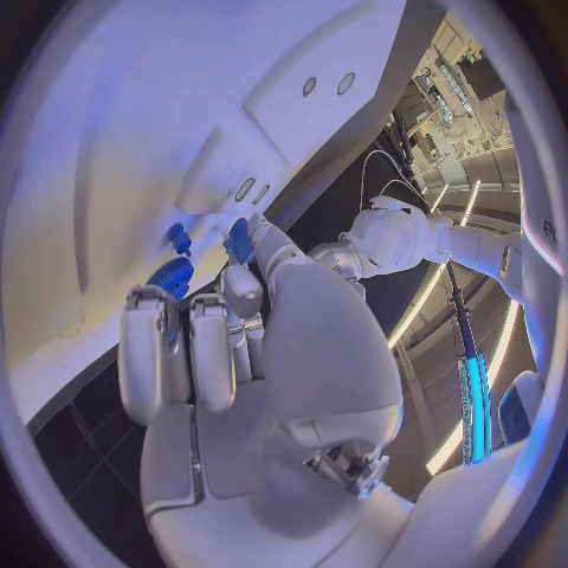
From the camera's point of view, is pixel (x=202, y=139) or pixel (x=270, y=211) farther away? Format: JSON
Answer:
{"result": "pixel (x=270, y=211)"}
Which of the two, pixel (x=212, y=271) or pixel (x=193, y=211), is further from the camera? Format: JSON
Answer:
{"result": "pixel (x=212, y=271)"}
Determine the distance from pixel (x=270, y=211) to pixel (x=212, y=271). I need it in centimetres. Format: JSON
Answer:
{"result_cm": 13.2}
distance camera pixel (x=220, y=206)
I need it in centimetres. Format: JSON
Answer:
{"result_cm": 12.3}
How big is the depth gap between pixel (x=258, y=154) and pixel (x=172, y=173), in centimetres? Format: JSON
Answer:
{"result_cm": 4.3}
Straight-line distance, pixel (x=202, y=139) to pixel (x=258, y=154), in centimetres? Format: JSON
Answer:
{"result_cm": 5.4}
